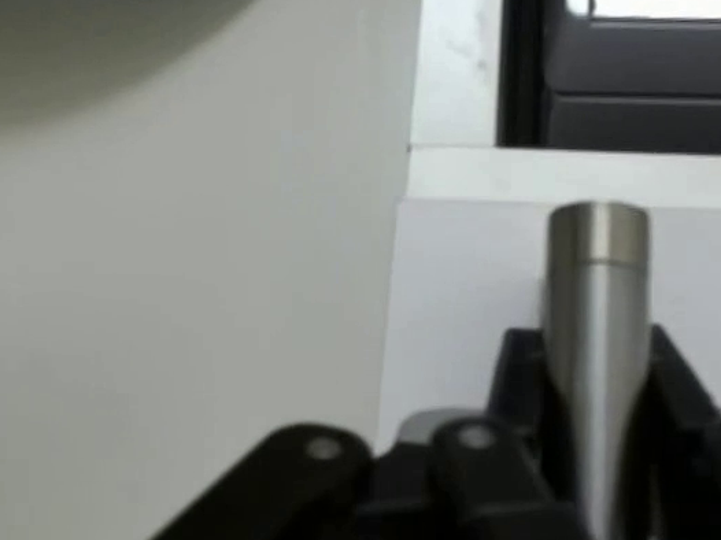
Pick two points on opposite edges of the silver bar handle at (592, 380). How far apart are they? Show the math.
Physical size ≈ 1.3 cm
Edge pixels: (554, 380), (643, 380)
Apparent size = 643 − 554 = 89 px
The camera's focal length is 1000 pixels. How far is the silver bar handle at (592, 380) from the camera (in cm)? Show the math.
Depth = focal length × physical size / apparent size = 1000 × 1.3 / 89 = 14.6 cm
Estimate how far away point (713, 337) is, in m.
0.195
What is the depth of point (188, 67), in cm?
67.2
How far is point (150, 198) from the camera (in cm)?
63.9
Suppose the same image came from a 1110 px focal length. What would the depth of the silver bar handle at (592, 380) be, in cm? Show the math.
Depth = focal length × physical size / apparent size = 1110 × 1.3 / 89 = 16.2 cm
